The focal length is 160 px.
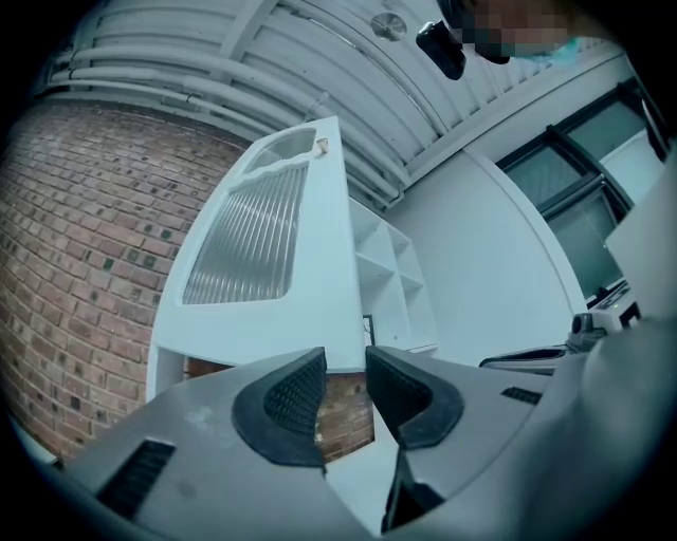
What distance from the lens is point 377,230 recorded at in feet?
2.755

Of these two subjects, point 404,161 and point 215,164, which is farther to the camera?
point 404,161

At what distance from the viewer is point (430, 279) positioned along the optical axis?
1153mm

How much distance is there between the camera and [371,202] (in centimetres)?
162.9

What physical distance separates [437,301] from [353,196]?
1.170 metres

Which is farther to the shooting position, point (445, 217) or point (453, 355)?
point (445, 217)

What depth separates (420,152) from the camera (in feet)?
4.353

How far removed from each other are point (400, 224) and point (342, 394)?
4.847 ft

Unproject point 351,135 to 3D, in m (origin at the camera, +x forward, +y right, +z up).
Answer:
(0.893, 0.077, 0.912)

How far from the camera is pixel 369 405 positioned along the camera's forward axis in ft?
2.079

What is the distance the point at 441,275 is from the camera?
1.089 metres

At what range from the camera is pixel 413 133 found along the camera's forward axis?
3.827 ft

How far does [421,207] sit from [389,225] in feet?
2.539

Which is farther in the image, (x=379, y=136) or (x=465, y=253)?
(x=379, y=136)

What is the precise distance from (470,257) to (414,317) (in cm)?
63.9

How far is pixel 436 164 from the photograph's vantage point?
48.88 inches

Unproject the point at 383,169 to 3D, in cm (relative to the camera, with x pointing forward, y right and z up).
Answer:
(144.9, 44.1, 103.0)

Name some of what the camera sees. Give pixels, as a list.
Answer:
- door [316,276]
